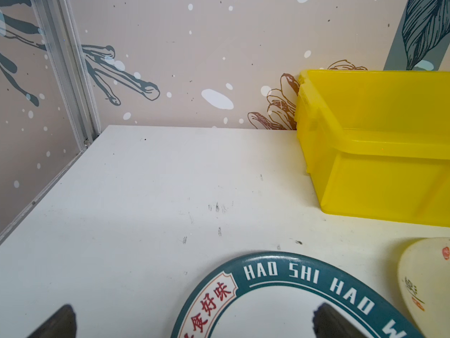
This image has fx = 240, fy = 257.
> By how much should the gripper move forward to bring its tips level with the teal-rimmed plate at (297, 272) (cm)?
9.3
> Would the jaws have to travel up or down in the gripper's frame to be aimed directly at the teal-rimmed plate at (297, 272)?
down
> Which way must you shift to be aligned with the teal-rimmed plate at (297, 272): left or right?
right
